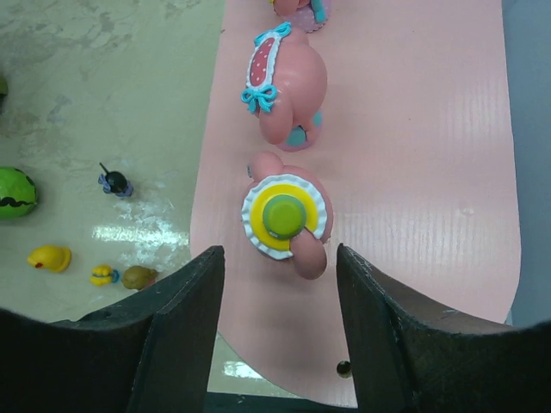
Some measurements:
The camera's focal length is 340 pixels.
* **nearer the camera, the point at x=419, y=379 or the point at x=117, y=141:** point at x=419, y=379
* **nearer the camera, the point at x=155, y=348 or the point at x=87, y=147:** point at x=155, y=348
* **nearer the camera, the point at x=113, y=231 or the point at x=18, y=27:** point at x=113, y=231
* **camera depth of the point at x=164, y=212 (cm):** 55.4
